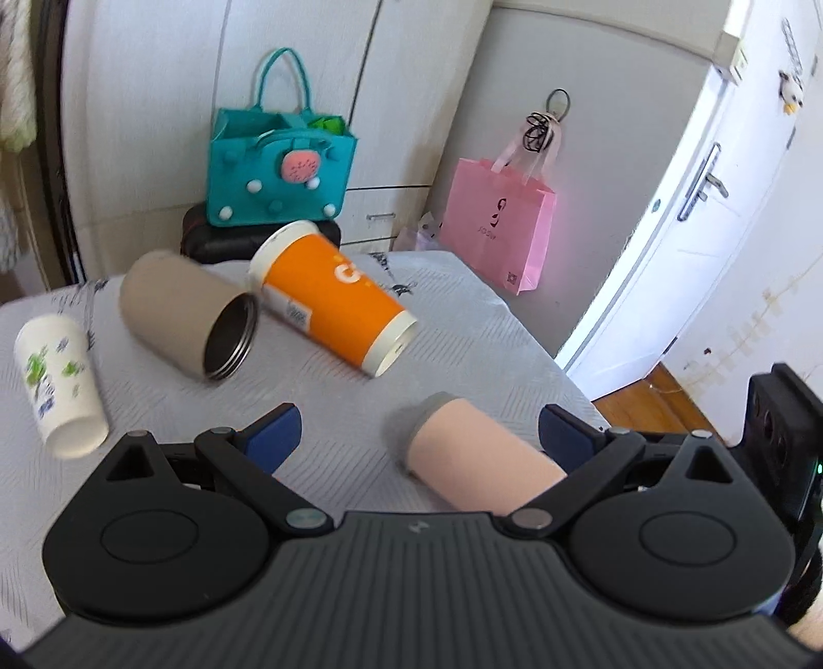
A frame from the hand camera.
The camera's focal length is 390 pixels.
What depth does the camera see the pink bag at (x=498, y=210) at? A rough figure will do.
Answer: 0.91 meters
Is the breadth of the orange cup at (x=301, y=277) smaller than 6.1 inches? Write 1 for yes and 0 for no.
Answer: 1
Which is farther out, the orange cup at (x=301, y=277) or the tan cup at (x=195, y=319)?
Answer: The orange cup
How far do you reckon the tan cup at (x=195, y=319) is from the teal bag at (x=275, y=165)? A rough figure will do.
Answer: 0.52 meters
